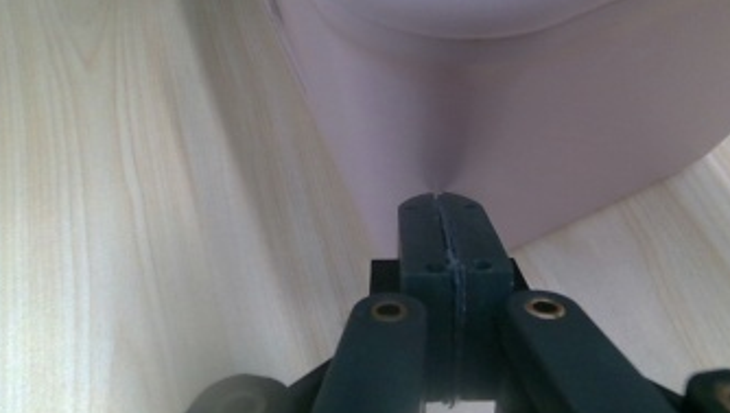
Query: how far away is the spot at [77, 276] from the camera in this shot
Use centimeters. Round it. Digits only.
Result: 19
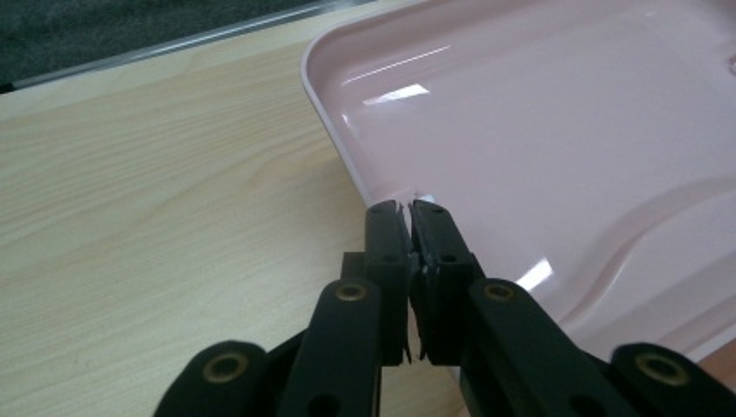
Query: how far away is the spot at [82, 105] from the camera in this shot
Use centimeters. Round it. Digits only.
Result: 24
